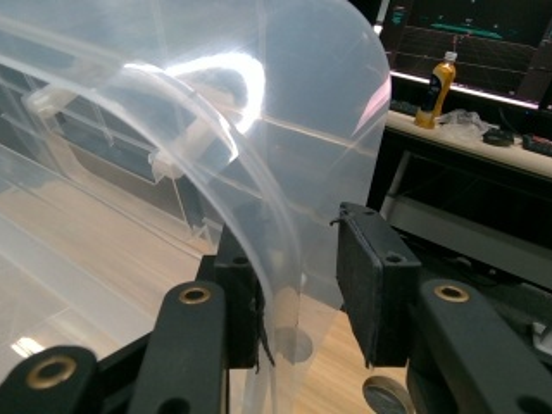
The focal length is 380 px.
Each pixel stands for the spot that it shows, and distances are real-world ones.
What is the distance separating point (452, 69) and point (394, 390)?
1.012 meters

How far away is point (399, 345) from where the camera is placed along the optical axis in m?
0.079

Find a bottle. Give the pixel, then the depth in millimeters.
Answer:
[437,85], 1123 millimeters

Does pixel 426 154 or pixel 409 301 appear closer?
pixel 409 301

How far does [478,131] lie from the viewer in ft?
3.665

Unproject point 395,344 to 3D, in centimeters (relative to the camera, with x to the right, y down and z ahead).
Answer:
(2.5, 2.9, 7.9)

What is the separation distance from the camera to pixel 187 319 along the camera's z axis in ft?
0.211

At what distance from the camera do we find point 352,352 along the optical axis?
398 mm

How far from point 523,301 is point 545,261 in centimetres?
41.7

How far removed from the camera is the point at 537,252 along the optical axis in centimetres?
142.2

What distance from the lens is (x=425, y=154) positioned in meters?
1.002

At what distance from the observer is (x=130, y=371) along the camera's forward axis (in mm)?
64

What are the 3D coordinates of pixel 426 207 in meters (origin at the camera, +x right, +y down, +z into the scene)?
(0.627, 0.003, 1.569)

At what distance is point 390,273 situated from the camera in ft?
0.246

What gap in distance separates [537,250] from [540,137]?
0.426m

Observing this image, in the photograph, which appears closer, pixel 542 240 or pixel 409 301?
pixel 409 301

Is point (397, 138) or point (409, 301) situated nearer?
point (409, 301)

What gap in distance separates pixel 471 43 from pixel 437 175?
60.5 cm
